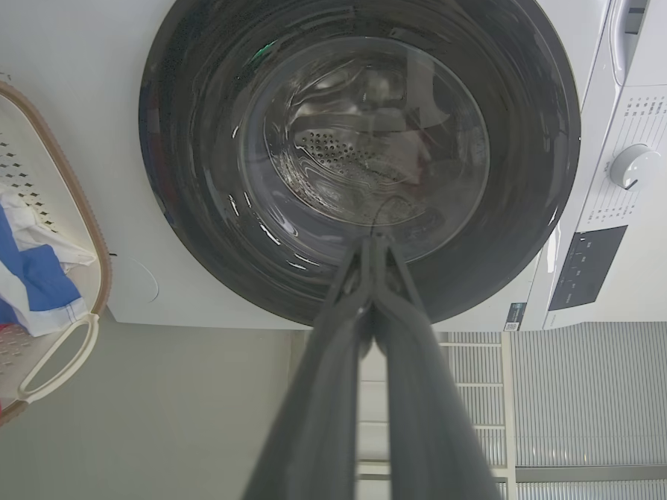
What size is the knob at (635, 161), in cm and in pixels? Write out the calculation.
True size ≈ 5.7 cm
Edge pixels: (620, 186), (646, 145)
Size in pixels = √((646 - 620)² + (186 - 145)²) = 49 px
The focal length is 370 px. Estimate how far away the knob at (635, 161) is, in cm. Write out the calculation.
Distance = focal length × true size / size in pixels = 370 × 5.7 / 49 = 43.0 cm
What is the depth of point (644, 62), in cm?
38.0
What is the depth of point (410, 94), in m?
0.435
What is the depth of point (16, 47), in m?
0.385
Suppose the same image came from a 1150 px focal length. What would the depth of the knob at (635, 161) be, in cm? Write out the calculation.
Distance = focal length × true size / size in pixels = 1150 × 5.7 / 49 = 133.8 cm
